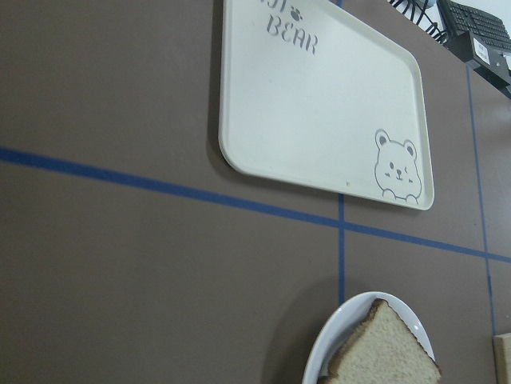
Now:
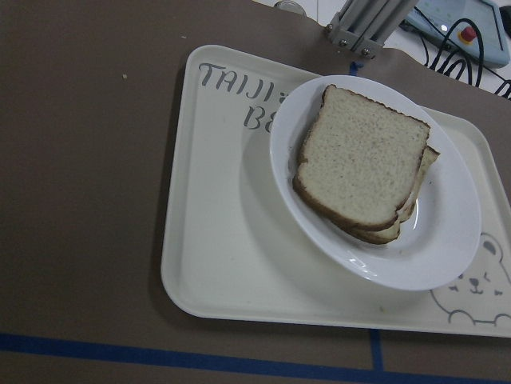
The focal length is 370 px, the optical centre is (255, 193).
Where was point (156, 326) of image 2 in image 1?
[212, 173]
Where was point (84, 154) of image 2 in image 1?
[145, 23]
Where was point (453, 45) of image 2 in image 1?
out of view
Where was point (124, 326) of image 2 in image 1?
[191, 170]
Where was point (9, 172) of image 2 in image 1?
[88, 29]
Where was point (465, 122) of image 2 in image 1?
[406, 52]
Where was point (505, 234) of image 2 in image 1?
[419, 140]
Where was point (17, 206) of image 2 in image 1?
[100, 62]
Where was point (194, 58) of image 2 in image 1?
out of view
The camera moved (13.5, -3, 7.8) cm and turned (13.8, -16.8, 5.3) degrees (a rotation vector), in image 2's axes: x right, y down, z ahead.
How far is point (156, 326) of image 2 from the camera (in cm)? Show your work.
Same point in image 1: (212, 173)
Lens distortion: small
Without the rotation = (212, 173) rotated by (-13.8, 16.8, -5.3) degrees = (325, 263)
Shift in x = 325 − 156 = 169 px
Pixels from centre = 325 − 255 = 70 px
Depth = (focal length × move right − pixels from centre × move ahead) / shift = (370 × 13.5 − 70 × 7.8) / 169 = (4995 − 546) / 169 = 4449 / 169 = 26.3 cm
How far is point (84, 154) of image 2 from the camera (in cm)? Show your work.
Same point in image 1: (145, 23)
Lens distortion: small
Without the rotation = (145, 23) rotated by (-13.8, 16.8, -5.3) degrees = (251, 132)
Shift in x = 251 − 84 = 167 px
Pixels from centre = 251 − 255 = -4 px
Depth = (focal length × move right − pixels from centre × move ahead) / shift = (370 × 13.5 − (-4) × 7.8) / 167 = (4995 − (-31.2)) / 167 = 5026.2 / 167 = 30.1 cm
